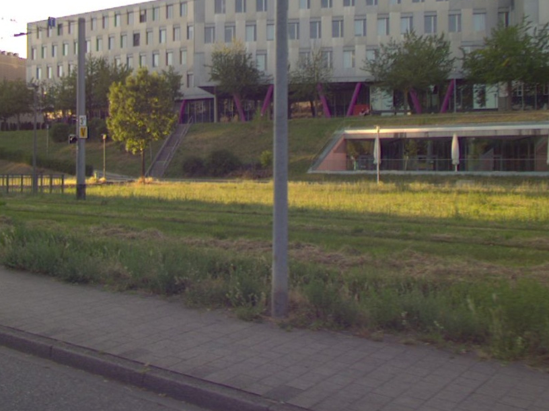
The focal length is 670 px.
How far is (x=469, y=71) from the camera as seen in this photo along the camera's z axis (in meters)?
82.5

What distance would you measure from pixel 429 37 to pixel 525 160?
28433 millimetres

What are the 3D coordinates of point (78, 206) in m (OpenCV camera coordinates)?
(-5.79, 0.06, 19.30)

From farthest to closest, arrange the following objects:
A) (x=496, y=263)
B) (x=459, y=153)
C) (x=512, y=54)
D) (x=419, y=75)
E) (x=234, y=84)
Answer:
(x=234, y=84) > (x=419, y=75) > (x=512, y=54) > (x=459, y=153) > (x=496, y=263)

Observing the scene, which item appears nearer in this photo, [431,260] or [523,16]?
[431,260]

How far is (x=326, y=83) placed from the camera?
76.7 meters

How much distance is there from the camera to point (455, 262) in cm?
852

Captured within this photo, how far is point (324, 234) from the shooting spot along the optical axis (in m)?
11.4

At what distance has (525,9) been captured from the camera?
73885 mm

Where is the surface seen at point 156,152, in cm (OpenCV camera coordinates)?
(-1337, -584, 7471)

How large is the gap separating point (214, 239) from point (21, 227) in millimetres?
5278

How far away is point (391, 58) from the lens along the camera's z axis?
237 feet

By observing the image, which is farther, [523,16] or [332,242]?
[523,16]

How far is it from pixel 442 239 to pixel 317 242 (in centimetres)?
254

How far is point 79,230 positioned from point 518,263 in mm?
6926

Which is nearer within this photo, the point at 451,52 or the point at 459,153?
the point at 459,153

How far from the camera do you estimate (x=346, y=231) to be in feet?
40.4

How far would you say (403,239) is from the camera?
424 inches

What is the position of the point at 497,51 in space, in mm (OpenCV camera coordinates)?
(21473, -14862, 68886)

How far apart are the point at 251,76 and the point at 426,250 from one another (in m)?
71.7

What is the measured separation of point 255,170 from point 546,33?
34.5 meters

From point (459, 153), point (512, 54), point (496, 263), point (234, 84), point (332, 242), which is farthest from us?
point (234, 84)

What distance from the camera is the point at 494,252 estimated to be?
9458 mm
